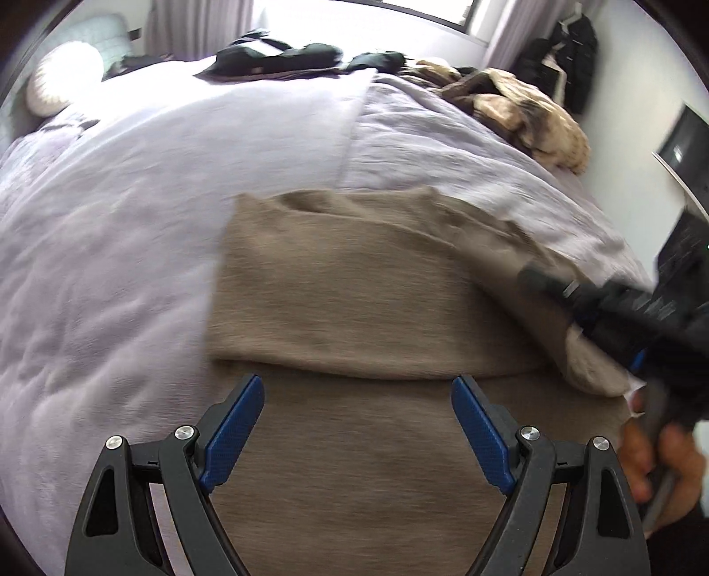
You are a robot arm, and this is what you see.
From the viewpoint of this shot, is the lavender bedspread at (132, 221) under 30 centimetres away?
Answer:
Yes.
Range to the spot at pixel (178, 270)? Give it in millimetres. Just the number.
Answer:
182
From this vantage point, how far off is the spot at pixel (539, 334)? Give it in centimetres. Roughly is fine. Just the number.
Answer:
17
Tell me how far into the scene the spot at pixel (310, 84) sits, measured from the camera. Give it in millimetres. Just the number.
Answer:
442
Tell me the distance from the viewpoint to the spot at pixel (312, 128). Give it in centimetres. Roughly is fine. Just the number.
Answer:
33
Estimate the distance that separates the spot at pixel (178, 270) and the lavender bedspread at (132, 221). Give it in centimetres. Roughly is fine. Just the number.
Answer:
9
